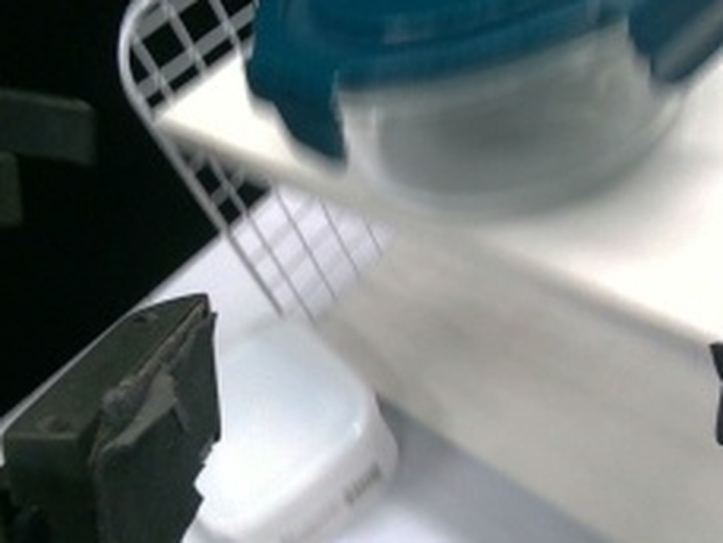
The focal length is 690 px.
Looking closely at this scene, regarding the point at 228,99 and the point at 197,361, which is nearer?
the point at 197,361

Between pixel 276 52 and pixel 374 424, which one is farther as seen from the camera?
pixel 374 424

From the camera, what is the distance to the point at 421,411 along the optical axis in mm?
411

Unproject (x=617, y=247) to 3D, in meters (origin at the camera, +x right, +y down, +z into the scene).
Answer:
(0.075, -0.007, 0.195)

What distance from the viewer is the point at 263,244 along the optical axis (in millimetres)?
606

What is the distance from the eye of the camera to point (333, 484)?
14.23 inches

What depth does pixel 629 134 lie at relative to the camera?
21.3cm

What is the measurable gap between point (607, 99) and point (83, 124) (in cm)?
20.7

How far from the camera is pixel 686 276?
0.18 m

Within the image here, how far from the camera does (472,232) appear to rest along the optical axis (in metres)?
0.22

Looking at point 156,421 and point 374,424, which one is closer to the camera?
point 156,421

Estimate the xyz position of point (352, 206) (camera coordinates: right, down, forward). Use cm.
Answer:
(-0.3, -2.4, 26.0)

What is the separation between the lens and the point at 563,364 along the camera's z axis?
1.296ft

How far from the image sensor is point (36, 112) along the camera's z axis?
287 mm

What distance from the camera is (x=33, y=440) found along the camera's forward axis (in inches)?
2.63

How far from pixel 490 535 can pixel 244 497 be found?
0.13 m

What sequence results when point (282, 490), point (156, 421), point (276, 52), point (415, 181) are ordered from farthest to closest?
point (282, 490) > point (415, 181) > point (276, 52) > point (156, 421)

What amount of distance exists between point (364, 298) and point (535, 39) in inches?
13.64

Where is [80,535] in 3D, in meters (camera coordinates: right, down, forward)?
(-0.028, 0.026, 0.069)

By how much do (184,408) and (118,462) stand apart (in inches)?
0.61

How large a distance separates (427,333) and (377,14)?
11.34 inches

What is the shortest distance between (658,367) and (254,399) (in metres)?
0.23

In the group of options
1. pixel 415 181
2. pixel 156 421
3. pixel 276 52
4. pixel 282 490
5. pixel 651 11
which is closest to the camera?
pixel 156 421
